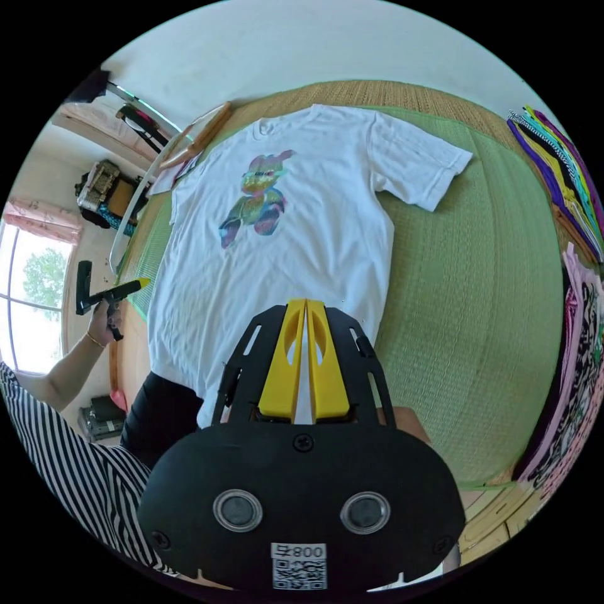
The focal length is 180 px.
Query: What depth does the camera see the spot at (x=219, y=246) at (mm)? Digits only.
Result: 357
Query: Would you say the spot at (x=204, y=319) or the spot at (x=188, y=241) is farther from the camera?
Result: spot at (x=188, y=241)
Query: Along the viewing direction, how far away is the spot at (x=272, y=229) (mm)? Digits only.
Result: 310
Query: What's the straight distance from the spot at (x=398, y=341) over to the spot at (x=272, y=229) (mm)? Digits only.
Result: 282
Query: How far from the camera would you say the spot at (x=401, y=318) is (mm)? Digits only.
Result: 218
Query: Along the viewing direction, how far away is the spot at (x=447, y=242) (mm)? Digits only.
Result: 200
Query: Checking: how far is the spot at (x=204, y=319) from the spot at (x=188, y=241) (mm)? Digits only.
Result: 244
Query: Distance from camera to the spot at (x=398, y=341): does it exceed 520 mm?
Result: nope
